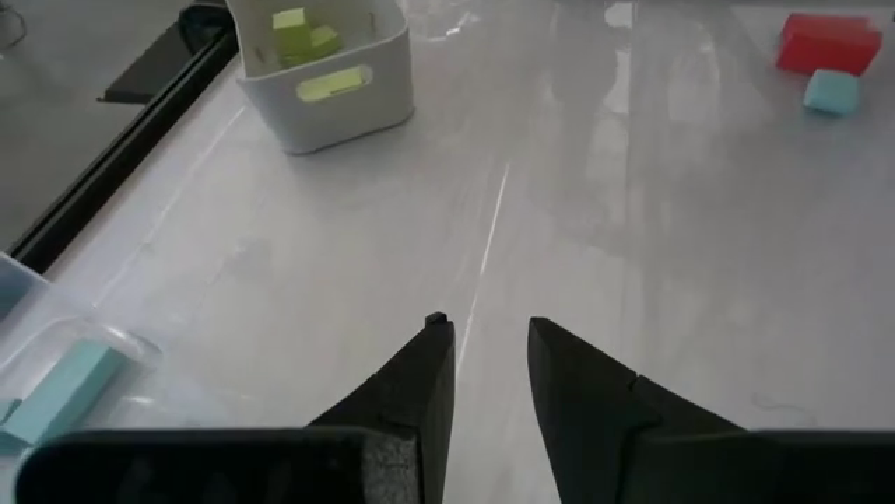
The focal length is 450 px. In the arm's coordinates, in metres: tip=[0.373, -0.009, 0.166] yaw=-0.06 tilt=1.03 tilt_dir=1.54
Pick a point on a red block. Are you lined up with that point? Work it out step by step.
Red block: pixel (828, 44)
Spot straight below the gripper: (491, 485)
Error right in the image: about 0.289 m
Error up in the image: about 0.305 m
Image right, in the arm's axes = (cos(yaw), sin(yaw)) = (cos(-0.06), sin(-0.06)) = (0.998, -0.060)
Image up, in the arm's axes = (-sin(yaw), cos(yaw)) = (0.060, 0.998)
Move = error right * image right + error up * image up = 0.289 * (0.998, -0.060) + 0.305 * (0.060, 0.998) = (0.307, 0.287) m
Goal = tip + move = (0.373, -0.009) + (0.307, 0.287) = (0.680, 0.278) m
Length of the move = sqrt(0.307^2 + 0.287^2) = 0.420 m
Lined up (within 0.02 m)? 0.420 >= 0.02, so no
